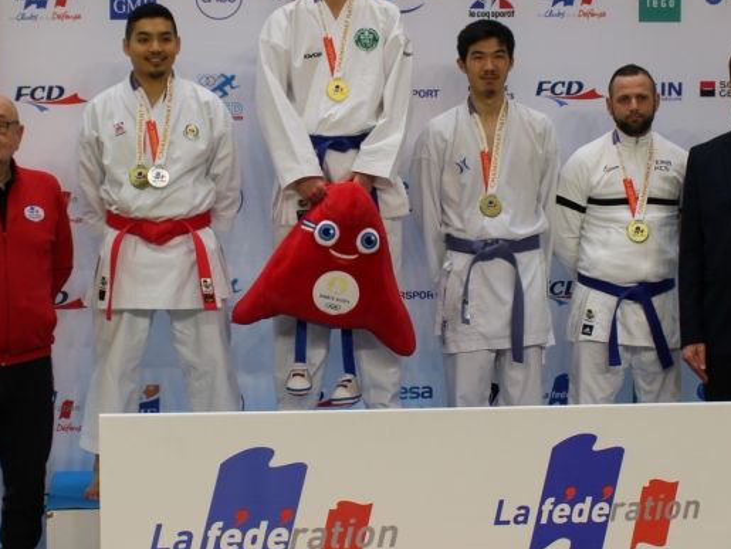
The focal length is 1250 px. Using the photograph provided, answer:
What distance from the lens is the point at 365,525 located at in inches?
132

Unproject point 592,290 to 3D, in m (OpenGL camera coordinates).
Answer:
(0.78, -0.05, -4.36)

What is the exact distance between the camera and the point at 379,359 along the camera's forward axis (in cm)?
431

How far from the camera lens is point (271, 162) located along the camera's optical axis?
4686 millimetres

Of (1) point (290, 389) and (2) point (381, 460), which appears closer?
(2) point (381, 460)

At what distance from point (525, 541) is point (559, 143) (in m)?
1.96

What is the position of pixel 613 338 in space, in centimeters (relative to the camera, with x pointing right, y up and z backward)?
(85, -22, -432)

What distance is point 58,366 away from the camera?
4699 millimetres

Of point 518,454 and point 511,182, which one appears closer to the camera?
point 518,454

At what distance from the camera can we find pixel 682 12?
4.94 m

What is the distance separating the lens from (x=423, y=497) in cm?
338

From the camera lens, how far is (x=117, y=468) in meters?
3.27

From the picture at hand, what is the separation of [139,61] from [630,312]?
1875 mm

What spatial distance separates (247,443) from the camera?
3.31 m

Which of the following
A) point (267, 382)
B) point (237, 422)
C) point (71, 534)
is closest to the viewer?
point (237, 422)

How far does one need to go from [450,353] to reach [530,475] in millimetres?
1052

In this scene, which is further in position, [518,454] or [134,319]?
[134,319]

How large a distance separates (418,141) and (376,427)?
1.44 metres

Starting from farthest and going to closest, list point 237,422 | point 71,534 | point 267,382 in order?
point 267,382
point 71,534
point 237,422

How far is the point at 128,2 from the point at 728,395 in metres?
2.54

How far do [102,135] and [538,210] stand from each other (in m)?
1.54

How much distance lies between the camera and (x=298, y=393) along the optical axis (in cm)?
426

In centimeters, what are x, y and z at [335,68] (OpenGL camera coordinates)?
(-10, 71, -434)
